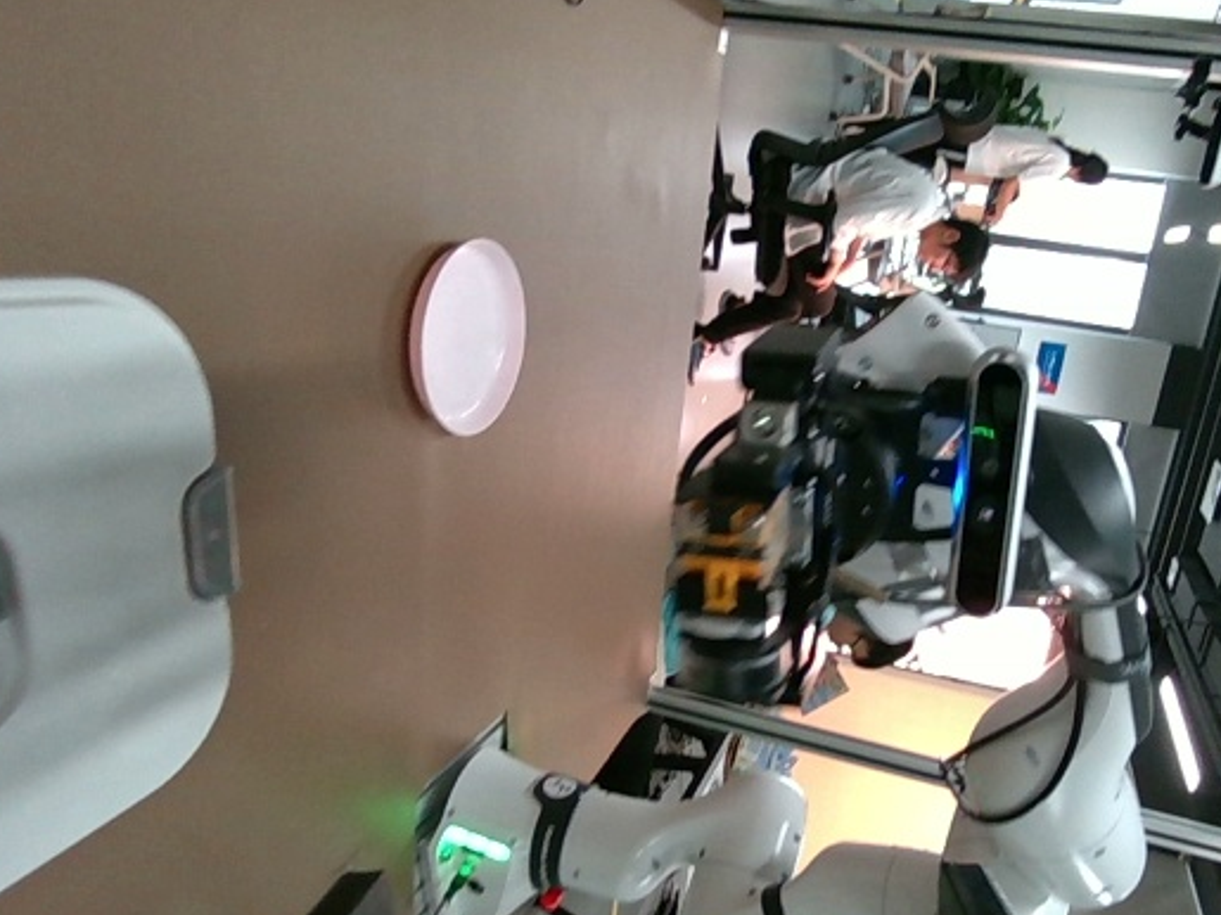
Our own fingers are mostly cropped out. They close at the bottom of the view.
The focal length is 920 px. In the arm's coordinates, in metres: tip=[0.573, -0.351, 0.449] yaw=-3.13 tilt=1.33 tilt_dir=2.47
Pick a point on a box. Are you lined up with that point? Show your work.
Box: at (84, 572)
Where the gripper would land if lowered straight down: left of the picture
Gap right in the picture ≈ 0.098 m
Gap up in the picture ≈ -0.101 m
Picture right, in the arm's axes = (cos(yaw), sin(yaw)) = (cos(-3.13), sin(-3.13)) = (-1.000, -0.012)
Picture up, in the arm's axes = (-sin(yaw), cos(yaw)) = (0.012, -1.000)
Move = gap right · picture right + gap up · picture up = 0.098 · (-1.000, -0.012) + (-0.101) · (0.012, -1.000) = (-0.099, 0.100) m
Goal = tip + move = (0.573, -0.351) + (-0.099, 0.100) = (0.474, -0.251) m
Distance to move = √((-0.099)² + 0.100²) = 0.141 m
Lined up (within 0.02 m)? 0.141 ≥ 0.02, so no
